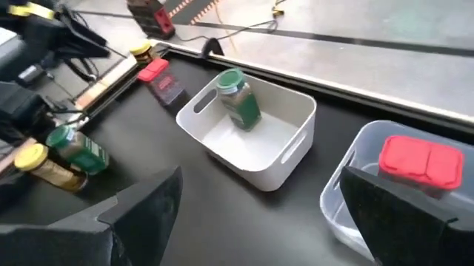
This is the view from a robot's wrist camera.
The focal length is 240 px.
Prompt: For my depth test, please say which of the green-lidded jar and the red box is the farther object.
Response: The green-lidded jar sits farther back.

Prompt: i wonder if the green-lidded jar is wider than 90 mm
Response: Nope.

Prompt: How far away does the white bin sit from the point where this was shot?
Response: Its depth is about 333 mm.

